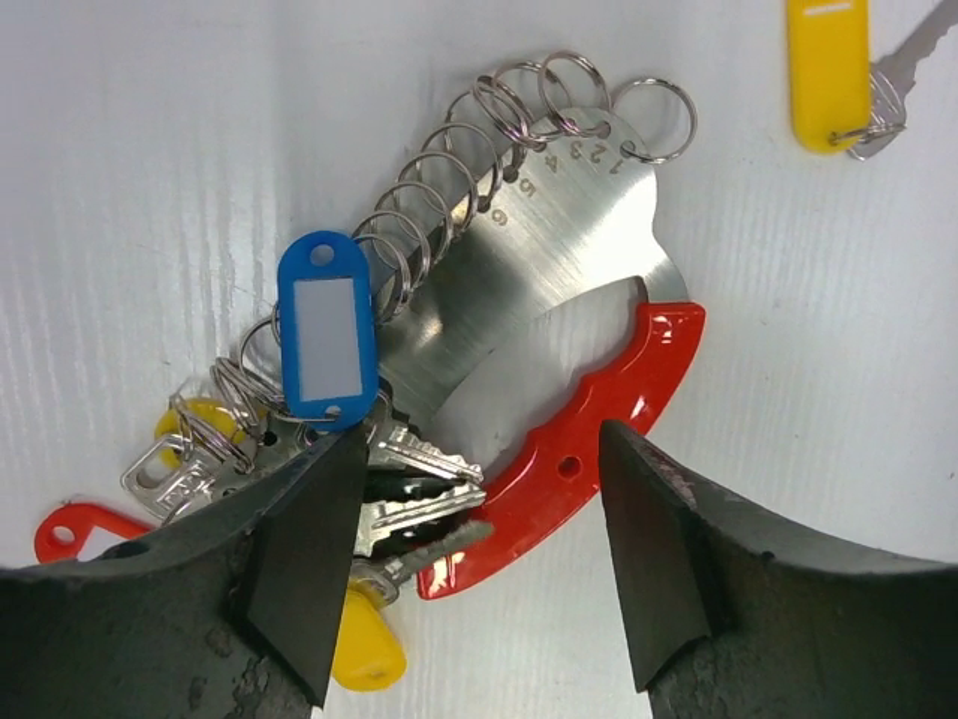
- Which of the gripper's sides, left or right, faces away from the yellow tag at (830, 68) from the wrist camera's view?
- Left
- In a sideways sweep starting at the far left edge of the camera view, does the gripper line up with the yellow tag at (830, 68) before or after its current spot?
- After
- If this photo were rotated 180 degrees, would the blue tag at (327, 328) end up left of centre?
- No
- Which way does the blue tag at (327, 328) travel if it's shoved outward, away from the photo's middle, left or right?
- Left
